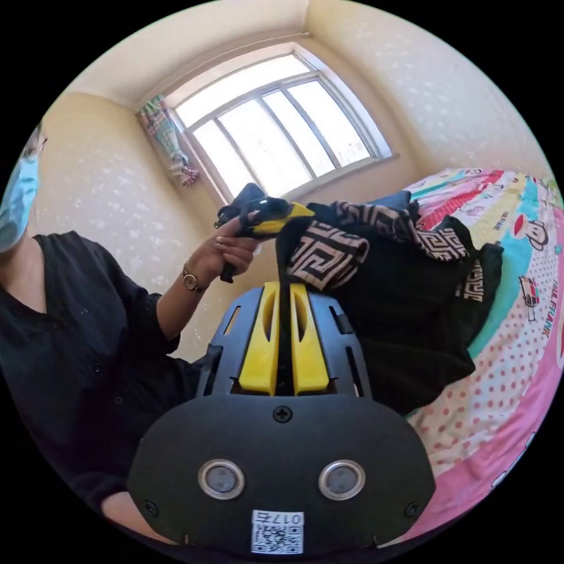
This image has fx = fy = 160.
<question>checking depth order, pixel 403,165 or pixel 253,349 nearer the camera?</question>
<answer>pixel 253,349</answer>
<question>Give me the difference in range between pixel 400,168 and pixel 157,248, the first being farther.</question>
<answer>0.46 metres</answer>
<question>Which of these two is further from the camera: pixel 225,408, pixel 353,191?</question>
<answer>pixel 353,191</answer>
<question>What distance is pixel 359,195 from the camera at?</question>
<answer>1.83 metres</answer>
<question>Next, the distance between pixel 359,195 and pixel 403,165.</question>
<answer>0.91 metres</answer>
